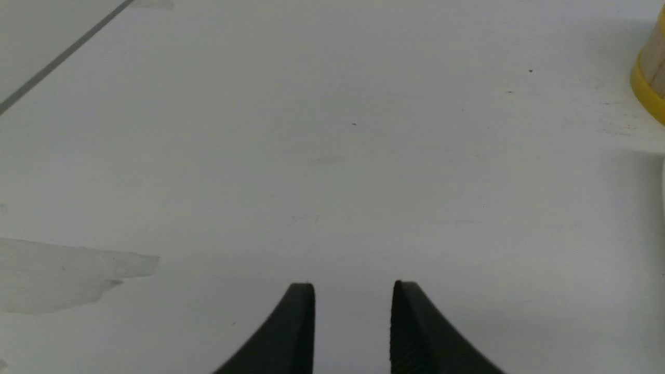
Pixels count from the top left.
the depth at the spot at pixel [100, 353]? 22.9 cm
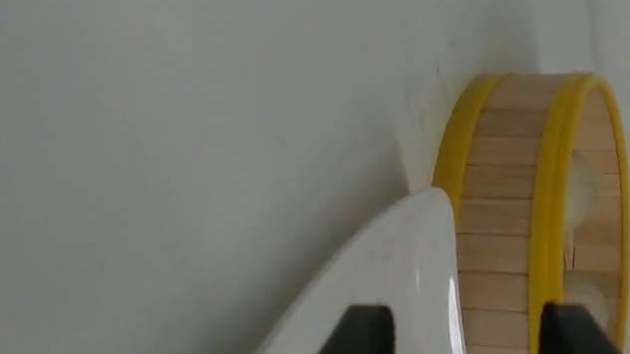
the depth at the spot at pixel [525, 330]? 43.3 cm
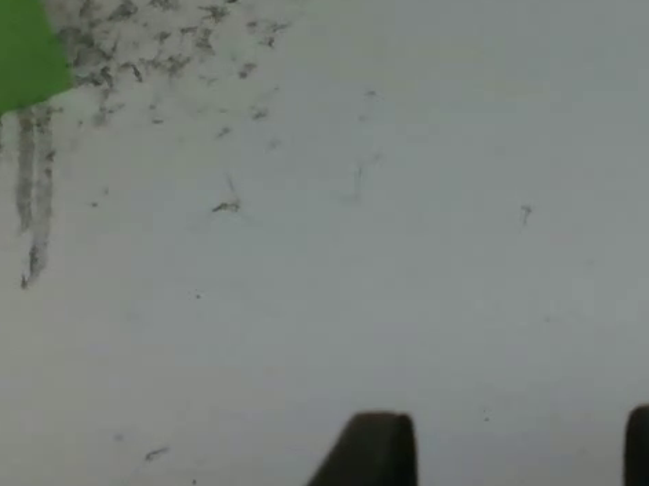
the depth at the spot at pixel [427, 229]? 29.4 cm
